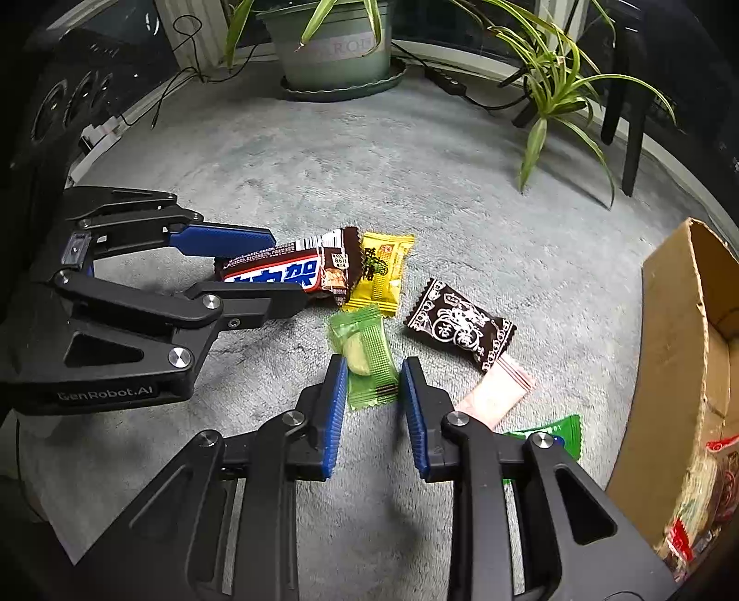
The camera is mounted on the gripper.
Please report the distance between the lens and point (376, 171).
approx. 0.189 metres

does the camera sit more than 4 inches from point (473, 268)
yep

